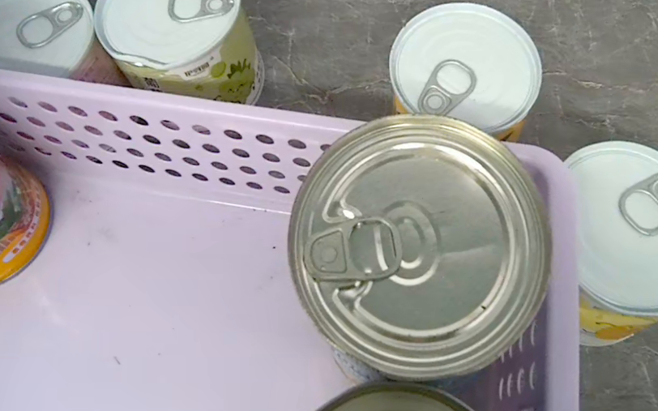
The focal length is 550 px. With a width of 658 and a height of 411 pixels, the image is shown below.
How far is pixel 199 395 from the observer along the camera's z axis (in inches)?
10.64

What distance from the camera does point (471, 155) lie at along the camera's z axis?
177 millimetres

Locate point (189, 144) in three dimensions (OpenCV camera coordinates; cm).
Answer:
(-6.3, -2.7, 26.0)

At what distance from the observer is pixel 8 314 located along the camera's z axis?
29.4cm

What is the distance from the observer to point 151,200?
1.014 feet

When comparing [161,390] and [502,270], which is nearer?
[502,270]

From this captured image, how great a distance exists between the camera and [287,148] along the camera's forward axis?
0.796ft

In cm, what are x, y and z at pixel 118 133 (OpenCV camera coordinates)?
(-9.8, -3.3, 26.9)

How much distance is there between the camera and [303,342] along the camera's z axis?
274 mm

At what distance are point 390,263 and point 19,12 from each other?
24.3 cm

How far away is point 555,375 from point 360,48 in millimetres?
227

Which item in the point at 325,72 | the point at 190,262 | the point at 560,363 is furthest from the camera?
the point at 325,72

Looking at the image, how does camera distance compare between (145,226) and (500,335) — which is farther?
(145,226)

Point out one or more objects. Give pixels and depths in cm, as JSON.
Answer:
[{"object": "lilac basket", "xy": [39, 383], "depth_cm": 28.0}]

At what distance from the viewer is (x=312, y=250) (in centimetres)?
17.4

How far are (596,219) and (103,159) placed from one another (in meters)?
0.242

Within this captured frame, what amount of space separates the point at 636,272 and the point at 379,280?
0.121 metres

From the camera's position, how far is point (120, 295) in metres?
0.292
